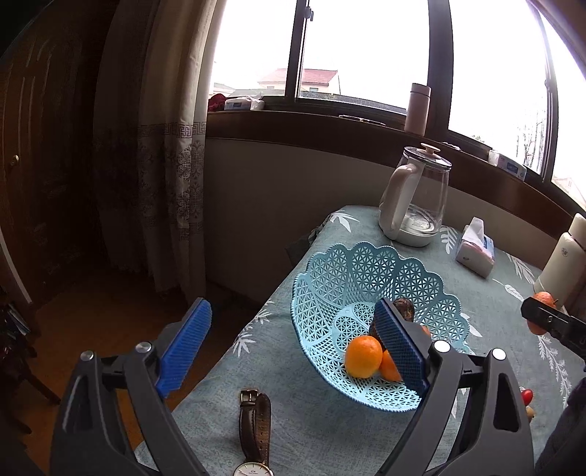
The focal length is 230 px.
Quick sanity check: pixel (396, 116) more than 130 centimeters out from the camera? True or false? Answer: False
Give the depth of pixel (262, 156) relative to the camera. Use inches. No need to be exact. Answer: 29 inches
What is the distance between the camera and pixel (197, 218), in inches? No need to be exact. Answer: 34 inches
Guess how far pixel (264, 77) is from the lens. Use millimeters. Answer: 742 millimeters
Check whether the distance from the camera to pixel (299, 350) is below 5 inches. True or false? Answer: False
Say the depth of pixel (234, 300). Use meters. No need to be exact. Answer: 1.14 meters
